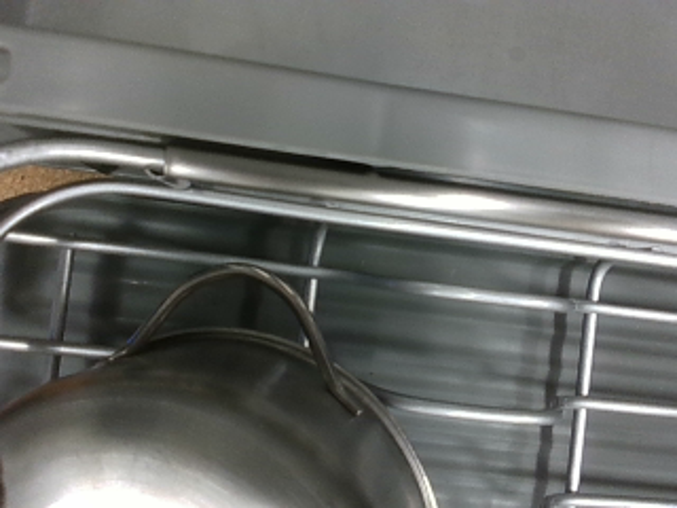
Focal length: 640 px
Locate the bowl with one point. (191,434)
